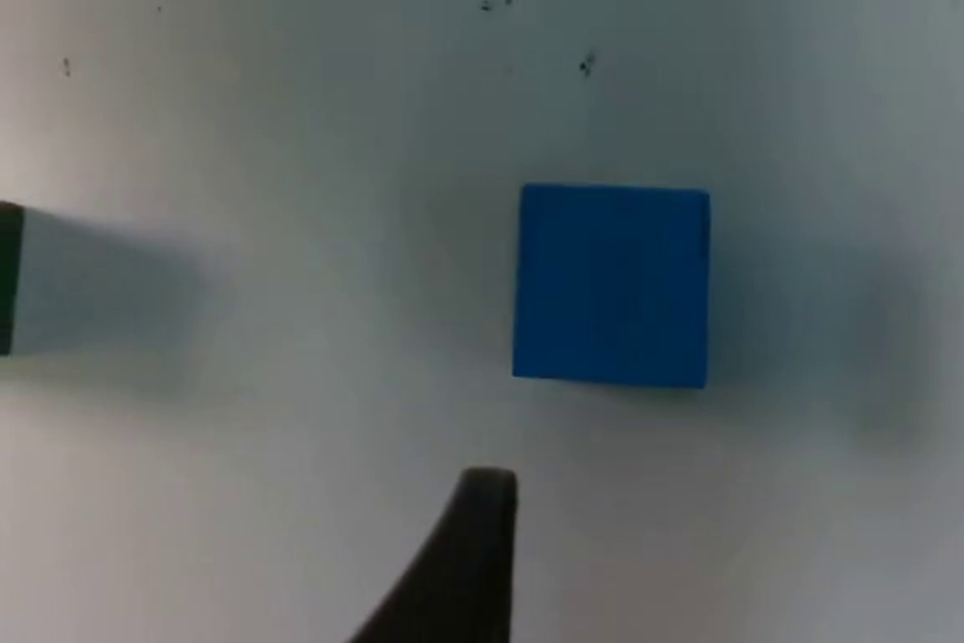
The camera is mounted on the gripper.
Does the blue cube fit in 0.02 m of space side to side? no
